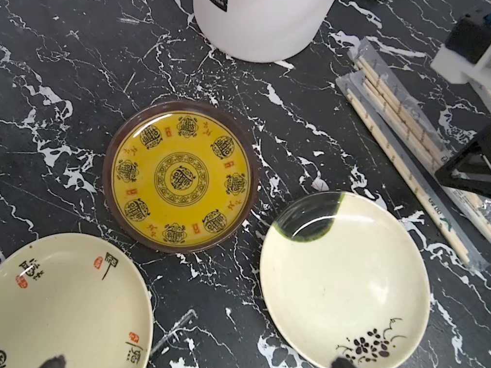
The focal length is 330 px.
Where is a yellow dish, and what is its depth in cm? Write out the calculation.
Location: (182, 173)
Edges: (103, 176), (256, 176)
Size in pixels = 256 - 103 = 153 px
True size: about 14.6 cm
Depth = focal length * true size / size in pixels = 330 * 14.6 / 153 = 31.5 cm
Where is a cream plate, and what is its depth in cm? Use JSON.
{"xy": [65, 301], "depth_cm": 27.9}
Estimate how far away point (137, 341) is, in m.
0.27
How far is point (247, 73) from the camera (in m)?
0.38
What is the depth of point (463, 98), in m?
0.37
